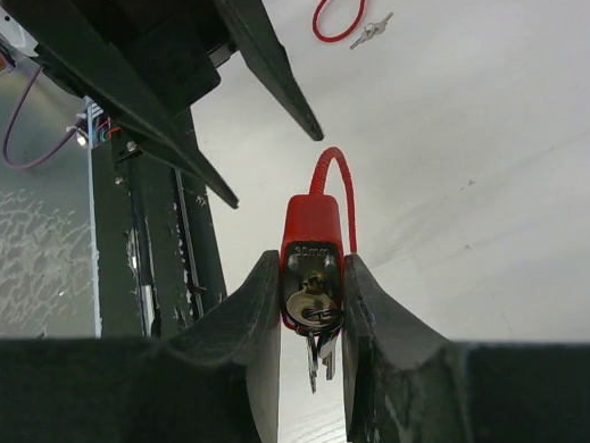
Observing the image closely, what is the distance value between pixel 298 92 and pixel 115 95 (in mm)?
80

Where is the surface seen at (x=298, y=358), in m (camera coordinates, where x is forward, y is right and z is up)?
(0.413, 0.004, -0.126)

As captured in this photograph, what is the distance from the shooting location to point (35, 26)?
0.570 ft

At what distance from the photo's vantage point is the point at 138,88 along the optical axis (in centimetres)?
19.5

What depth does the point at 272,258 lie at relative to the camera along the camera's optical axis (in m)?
0.137

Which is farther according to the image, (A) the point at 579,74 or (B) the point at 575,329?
(A) the point at 579,74

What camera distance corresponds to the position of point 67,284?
56.5cm

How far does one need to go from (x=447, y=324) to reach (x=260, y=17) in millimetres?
285

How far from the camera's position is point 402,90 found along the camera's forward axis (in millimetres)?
466

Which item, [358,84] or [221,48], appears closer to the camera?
[221,48]

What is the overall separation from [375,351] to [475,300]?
1.068ft

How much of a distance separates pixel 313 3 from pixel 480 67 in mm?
244

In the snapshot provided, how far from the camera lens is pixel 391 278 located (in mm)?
402

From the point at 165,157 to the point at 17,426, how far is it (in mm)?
222

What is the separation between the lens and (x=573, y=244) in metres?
0.349

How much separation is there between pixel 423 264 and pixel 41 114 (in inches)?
25.96

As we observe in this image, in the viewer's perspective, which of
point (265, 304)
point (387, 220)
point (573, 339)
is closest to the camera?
point (265, 304)

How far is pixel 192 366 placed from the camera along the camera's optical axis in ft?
0.147

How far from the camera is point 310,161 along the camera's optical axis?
1.583 feet

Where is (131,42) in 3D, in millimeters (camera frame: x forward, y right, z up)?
(214, -78, 86)

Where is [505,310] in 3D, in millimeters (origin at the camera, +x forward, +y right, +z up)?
(354, 171, -73)

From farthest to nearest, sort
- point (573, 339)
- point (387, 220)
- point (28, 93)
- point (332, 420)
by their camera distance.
point (28, 93) > point (387, 220) > point (332, 420) > point (573, 339)
